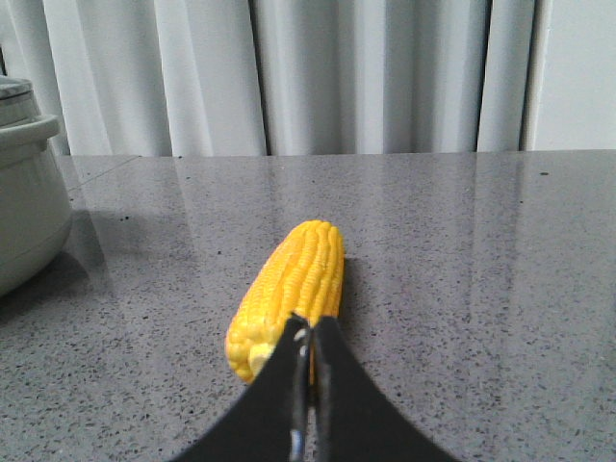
camera-to-spot at (522, 346) distance ... 264 mm
the spot at (576, 363) depth from viewpoint ... 249 mm
the spot at (406, 181) distance to camera ... 549 mm
the spot at (418, 446) camera depth ... 64 mm
the spot at (272, 104) distance from the spot at (418, 446) ... 667 mm
the spot at (55, 305) depth (from camera) ... 334 mm
farther from viewpoint the spot at (129, 419) vs the spot at (272, 104) ... the spot at (272, 104)
